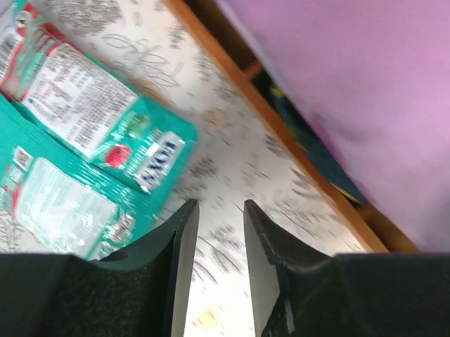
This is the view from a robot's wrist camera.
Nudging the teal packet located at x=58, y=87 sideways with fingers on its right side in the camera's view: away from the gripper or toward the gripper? Away from the gripper
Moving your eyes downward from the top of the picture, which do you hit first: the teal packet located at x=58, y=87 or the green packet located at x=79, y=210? The teal packet
